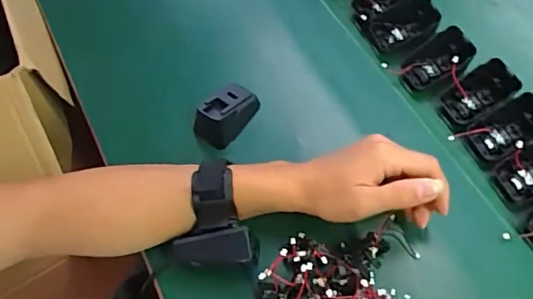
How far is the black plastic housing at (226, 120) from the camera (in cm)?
50.7
